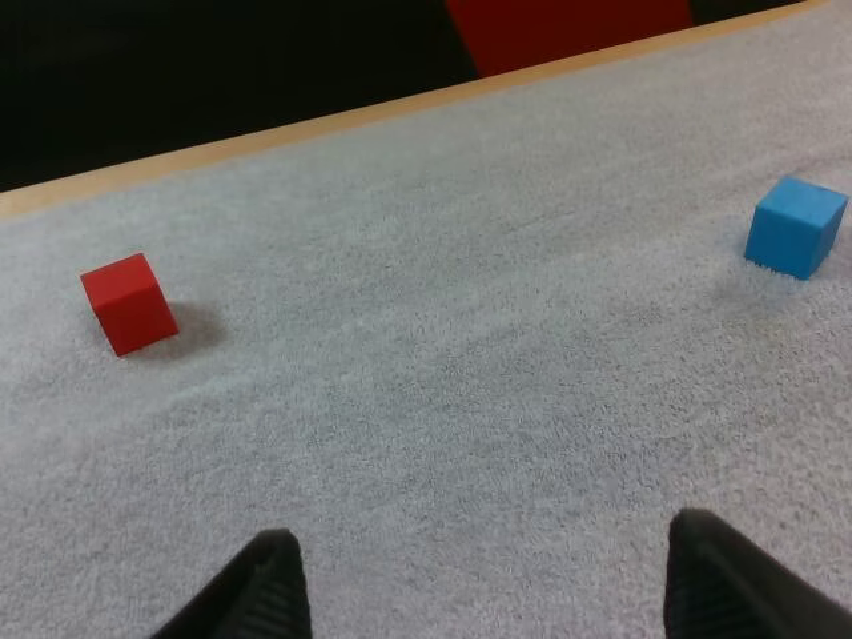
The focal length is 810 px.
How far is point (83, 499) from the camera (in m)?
0.388
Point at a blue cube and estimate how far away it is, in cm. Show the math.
Position in the image: (798, 226)
Edge pixels: (779, 272), (809, 182)
Apparent size = sqrt((809 - 779)^2 + (272 - 182)^2) = 95 px
Actual size ≈ 5.4 cm
Depth = focal length * actual size / apparent size = 810 * 5.4 / 95 = 46.0 cm
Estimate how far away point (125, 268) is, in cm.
46.3
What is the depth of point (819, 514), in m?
0.350
